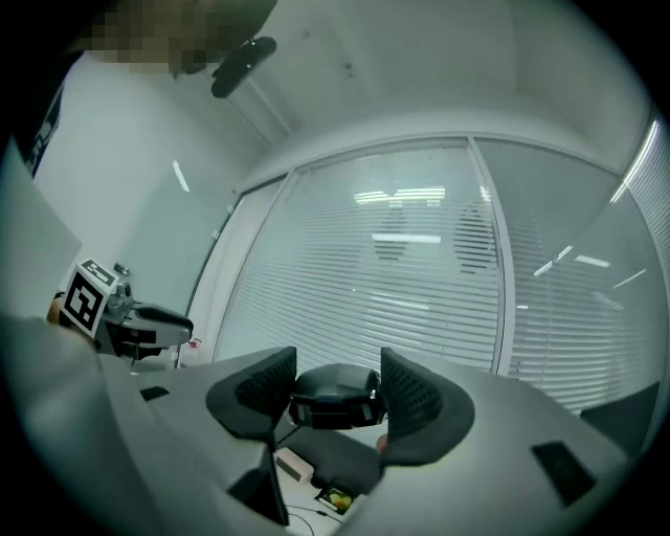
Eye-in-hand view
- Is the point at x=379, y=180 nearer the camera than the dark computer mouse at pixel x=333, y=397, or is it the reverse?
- The dark computer mouse at pixel x=333, y=397
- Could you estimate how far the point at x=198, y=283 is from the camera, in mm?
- 1574 millimetres
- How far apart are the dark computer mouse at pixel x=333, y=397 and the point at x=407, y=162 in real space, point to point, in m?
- 1.026 metres
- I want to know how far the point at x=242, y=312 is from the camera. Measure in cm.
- 82.6 centimetres
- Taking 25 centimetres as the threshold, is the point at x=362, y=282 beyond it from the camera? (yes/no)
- Yes
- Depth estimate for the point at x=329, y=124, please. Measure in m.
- 1.551 metres
